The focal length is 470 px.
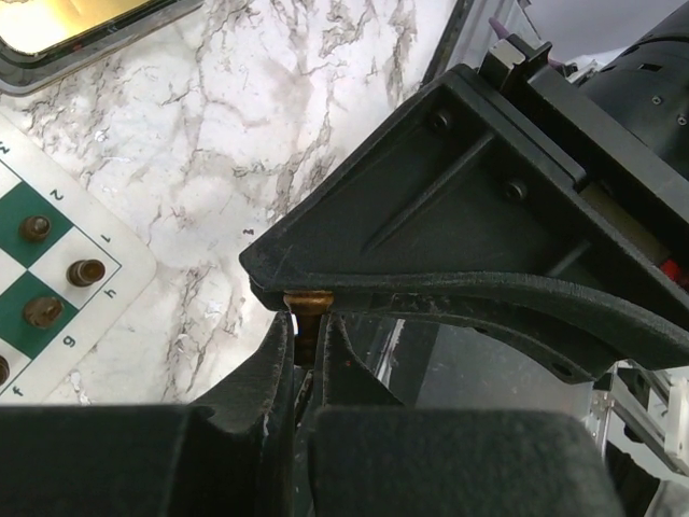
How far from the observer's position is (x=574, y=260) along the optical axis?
128 millimetres

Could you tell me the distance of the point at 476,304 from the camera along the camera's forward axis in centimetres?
15.6

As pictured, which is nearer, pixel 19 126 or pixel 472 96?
pixel 472 96

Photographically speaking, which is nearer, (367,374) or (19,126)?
(367,374)

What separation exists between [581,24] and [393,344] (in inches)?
22.71

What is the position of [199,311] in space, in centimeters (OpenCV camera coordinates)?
(-10.5, 3.9, 33.3)

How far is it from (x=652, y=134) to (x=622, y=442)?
0.912 m

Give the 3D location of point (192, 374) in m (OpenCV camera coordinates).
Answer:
(-0.108, 0.082, 0.325)

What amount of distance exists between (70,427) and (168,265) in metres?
0.306

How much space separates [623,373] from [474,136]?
82.0cm

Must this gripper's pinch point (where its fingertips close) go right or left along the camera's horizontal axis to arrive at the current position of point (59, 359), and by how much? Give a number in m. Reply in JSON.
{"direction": "left", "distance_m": 0.159}

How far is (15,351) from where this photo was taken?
0.258 metres

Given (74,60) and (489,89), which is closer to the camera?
(489,89)

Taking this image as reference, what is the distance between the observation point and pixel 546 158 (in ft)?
0.422

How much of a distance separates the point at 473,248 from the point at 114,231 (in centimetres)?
24.8

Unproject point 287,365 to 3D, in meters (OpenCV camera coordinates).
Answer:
(-0.012, 0.023, 0.099)

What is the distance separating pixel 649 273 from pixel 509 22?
667 millimetres

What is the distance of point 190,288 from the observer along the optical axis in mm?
330

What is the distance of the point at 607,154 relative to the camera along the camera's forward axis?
0.125 meters

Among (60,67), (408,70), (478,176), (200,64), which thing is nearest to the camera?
(478,176)

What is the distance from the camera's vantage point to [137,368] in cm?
30.2

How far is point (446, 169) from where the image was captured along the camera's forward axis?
0.143m

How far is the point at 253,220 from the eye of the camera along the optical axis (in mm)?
369

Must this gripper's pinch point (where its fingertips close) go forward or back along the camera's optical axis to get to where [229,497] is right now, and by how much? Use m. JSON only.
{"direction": "back", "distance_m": 0.097}

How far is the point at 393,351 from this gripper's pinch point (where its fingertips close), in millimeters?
320

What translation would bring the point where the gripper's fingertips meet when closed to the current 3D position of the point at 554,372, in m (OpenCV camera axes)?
(0.087, 0.021, 0.021)

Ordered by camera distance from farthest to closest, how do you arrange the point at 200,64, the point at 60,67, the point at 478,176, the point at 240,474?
the point at 200,64, the point at 60,67, the point at 478,176, the point at 240,474
